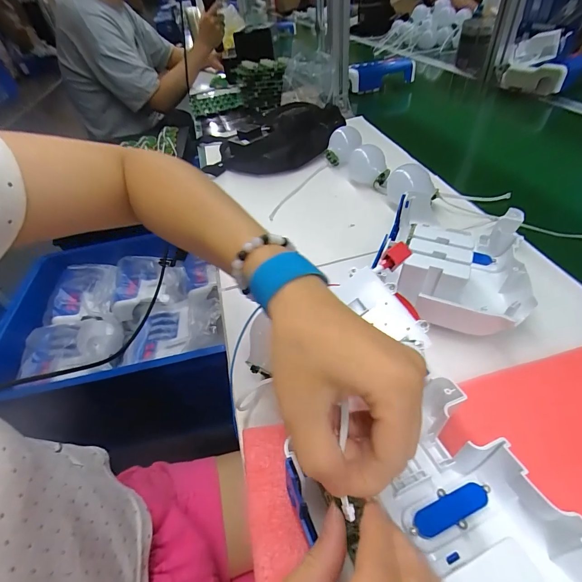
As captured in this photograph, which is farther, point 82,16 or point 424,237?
point 82,16

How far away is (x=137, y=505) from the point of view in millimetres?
289

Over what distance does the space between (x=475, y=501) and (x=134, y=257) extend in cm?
83.9

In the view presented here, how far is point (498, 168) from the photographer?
94.5 centimetres

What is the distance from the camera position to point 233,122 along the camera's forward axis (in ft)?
2.80

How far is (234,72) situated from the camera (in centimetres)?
106.1

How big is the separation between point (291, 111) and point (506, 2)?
54.7 centimetres

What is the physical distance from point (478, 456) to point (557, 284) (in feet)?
0.71

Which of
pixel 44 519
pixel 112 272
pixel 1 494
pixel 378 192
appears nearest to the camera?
pixel 1 494

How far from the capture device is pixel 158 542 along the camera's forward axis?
12.39 inches

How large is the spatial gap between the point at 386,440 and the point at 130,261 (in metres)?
0.83

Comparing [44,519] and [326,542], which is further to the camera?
[44,519]

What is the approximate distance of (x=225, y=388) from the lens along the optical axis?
632 millimetres

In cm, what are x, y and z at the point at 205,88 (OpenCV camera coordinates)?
(-33.3, -78.8, 126.9)

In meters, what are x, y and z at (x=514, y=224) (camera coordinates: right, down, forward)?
(0.255, -0.076, 0.373)

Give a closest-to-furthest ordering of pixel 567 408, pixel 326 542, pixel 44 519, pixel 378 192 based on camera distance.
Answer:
pixel 326 542
pixel 44 519
pixel 567 408
pixel 378 192

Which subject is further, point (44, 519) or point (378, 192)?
point (378, 192)

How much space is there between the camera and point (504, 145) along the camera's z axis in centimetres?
89.4

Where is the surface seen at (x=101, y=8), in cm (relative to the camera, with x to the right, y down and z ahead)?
(-63.1, -94.0, 109.0)

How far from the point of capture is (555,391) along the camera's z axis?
28.9 cm

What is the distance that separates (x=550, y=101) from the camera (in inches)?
29.37

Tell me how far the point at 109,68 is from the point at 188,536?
1.39 meters

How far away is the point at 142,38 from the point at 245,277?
1.72 m
